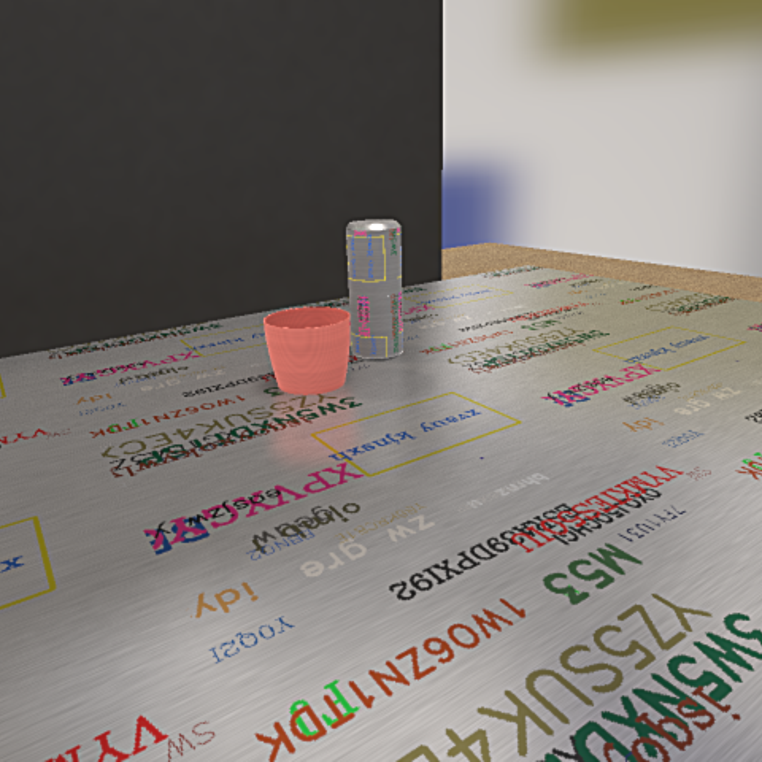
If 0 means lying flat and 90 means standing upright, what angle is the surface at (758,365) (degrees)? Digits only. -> 0
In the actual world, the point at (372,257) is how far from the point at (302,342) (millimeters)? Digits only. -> 120
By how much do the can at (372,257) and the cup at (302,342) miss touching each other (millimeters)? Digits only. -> 34
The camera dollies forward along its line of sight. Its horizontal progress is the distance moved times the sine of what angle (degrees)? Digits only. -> 70
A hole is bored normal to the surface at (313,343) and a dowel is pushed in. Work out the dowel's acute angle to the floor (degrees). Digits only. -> 4
